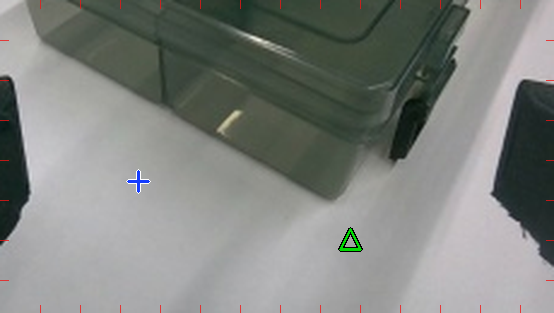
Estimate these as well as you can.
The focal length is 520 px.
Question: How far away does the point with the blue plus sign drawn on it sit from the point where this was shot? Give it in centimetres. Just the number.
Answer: 15.6

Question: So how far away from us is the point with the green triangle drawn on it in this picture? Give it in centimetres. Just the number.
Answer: 15.2

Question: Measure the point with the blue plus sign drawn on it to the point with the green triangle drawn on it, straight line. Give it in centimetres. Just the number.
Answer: 6.4

